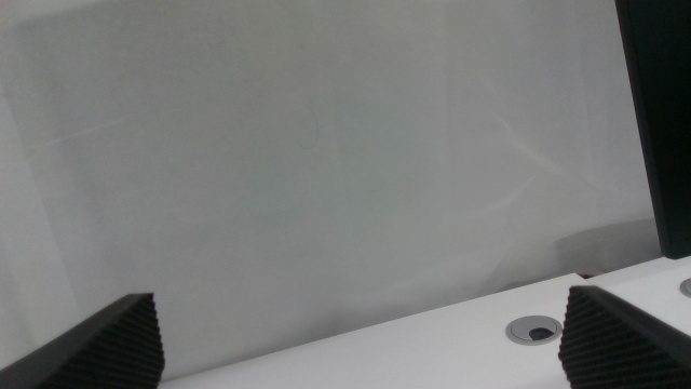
The arm's lateral step to align the jaws with the dark monitor at (653, 19) is 24.3 cm to the right.
The camera depth at the dark monitor at (653, 19) is 39.6 cm.
In the gripper frame, the vertical correction needed to align with the dark monitor at (653, 19) is 7.0 cm up.
